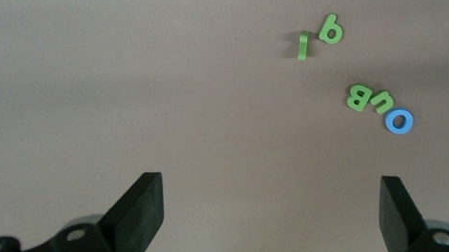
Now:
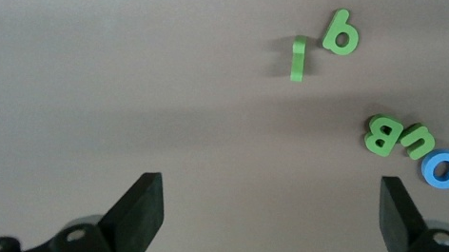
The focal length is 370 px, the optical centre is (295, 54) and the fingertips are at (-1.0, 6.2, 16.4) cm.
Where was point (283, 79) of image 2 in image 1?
[293, 59]
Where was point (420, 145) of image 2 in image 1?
[384, 104]
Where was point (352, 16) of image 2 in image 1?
[338, 18]
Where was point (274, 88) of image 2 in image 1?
[286, 65]
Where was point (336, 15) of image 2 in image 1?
[328, 18]
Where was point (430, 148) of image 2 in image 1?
[390, 106]
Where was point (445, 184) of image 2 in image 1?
[401, 130]
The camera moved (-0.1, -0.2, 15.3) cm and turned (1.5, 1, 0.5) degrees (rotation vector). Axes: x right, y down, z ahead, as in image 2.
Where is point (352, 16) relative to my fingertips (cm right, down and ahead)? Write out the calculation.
In image 1: (338, 18)
Lens distortion: small
With the camera's turn undone = (338, 18) rotated by (-1.5, -1, -0.5) degrees = (331, 27)
Disparity in x = 331 - 352 = -21 px
Pixels from centre = 331 - 295 = 36 px
Depth = (focal length · move right - pixels from centre · move ahead) / disparity = (370 · (-0.1) - 36 · 15.3) / (-21) = (-37 - 550.8) / (-21) = -587.8 / (-21) = 28.0 cm
Right of the camera = (x - centre x) · depth / focal length = (352 - 295) · 28.0 / 370 = 4.3 cm
Down from the camera = (y - centre y) · depth / focal length = (16 - 54) · 28.0 / 370 = -2.9 cm
Offset = (right, down, depth) - fingertips = (4.3, -2.9, 28.0) - (-1.0, 6.2, 16.4) = (5.3, -9.1, 11.6) cm
Would closing now pinch that exact spot? no
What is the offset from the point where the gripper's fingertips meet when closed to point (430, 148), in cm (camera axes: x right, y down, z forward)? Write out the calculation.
In image 1: (390, 106)
Lens distortion: small
With the camera's turn undone = (390, 106) rotated by (-1.5, -1, -0.5) degrees = (384, 115)
Disparity in x = 384 - 430 = -46 px
Pixels from centre = 384 - 295 = 89 px
Depth = (focal length · move right - pixels from centre · move ahead) / disparity = (370 · (-0.1) - 89 · 15.3) / (-46) = (-37 - 1361.7) / (-46) = -1398.7 / (-46) = 30.4 cm
Right of the camera = (x - centre x) · depth / focal length = (430 - 295) · 30.4 / 370 = 11.1 cm
Down from the camera = (y - centre y) · depth / focal length = (148 - 54) · 30.4 / 370 = 7.7 cm
Offset = (right, down, depth) - fingertips = (11.1, 7.7, 30.4) - (-1.0, 6.2, 16.4) = (12.1, 1.5, 14.0) cm
Would closing now pinch that exact spot? no
